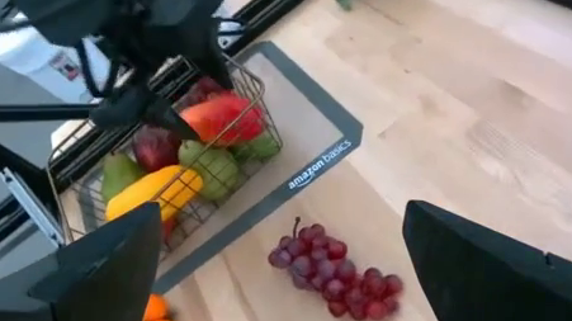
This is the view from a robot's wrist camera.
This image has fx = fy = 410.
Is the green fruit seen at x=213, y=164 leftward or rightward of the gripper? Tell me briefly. I'd say left.
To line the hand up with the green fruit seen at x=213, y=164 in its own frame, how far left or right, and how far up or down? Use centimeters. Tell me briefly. It's 4.7cm to the left and 14.0cm down.
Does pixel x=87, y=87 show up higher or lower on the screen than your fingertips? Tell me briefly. In the shot, pixel x=87, y=87 appears higher than the fingertips.
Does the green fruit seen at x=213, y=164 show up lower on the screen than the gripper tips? No.
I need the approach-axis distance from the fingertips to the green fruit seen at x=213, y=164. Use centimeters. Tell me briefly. 36.6cm along the approach axis.
